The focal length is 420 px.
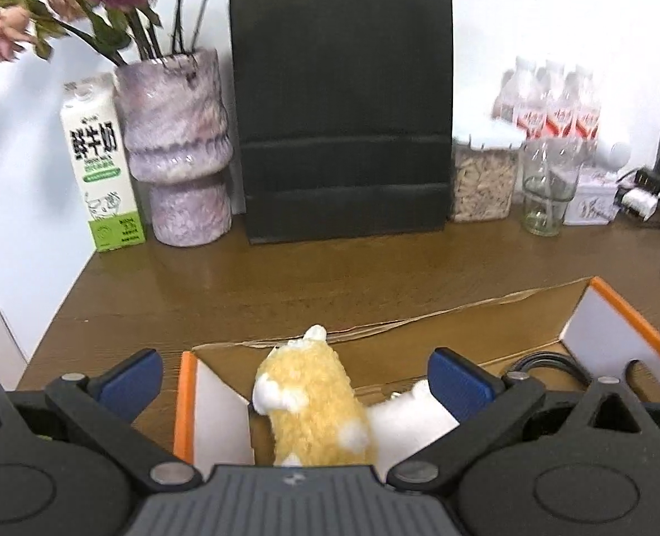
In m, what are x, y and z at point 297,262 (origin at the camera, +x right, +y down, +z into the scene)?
(-0.038, -0.006, 0.486)

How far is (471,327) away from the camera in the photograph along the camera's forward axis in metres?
0.304

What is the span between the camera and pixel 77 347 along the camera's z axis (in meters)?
0.358

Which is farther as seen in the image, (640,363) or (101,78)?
(101,78)

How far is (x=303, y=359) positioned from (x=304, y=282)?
21.7cm

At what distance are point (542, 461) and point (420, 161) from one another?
0.465 metres

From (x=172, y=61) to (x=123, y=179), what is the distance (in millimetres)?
175

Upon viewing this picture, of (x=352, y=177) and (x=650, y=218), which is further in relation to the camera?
(x=650, y=218)

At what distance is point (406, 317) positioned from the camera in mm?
399

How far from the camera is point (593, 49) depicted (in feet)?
1.732

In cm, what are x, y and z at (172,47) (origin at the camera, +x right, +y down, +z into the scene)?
(-16.8, -23.9, 38.4)

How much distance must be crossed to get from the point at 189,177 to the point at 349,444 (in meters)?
0.361

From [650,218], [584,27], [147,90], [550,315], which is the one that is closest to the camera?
[550,315]

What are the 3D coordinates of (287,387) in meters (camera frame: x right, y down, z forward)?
(-0.023, 0.068, 0.227)

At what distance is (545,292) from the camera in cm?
30.4

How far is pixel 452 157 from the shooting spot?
0.507m

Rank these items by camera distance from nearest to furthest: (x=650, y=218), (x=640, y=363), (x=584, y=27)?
(x=640, y=363), (x=584, y=27), (x=650, y=218)

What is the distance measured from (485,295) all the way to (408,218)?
15.4 centimetres

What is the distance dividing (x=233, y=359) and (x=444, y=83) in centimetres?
37.8

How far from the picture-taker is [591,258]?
46.7 cm

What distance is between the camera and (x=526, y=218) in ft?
1.767

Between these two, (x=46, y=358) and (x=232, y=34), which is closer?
(x=46, y=358)

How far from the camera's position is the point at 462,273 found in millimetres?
457
